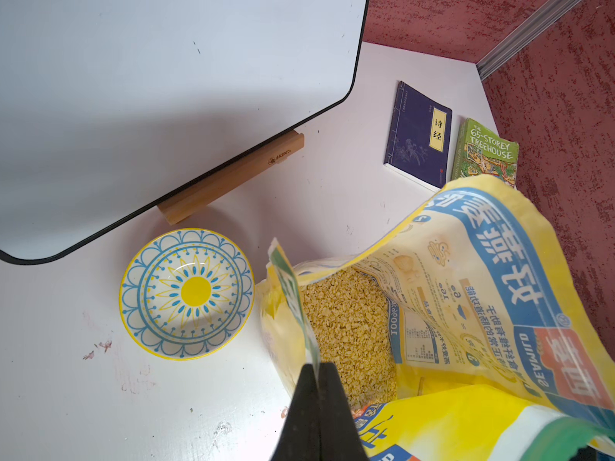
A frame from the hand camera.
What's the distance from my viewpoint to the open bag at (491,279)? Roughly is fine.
14 cm.
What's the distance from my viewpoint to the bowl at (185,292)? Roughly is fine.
30 cm.
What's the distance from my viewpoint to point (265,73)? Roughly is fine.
27 cm.
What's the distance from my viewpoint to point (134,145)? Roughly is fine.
22 cm.
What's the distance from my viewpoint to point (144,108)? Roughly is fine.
21 cm.
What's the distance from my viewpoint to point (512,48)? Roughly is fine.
60 cm.
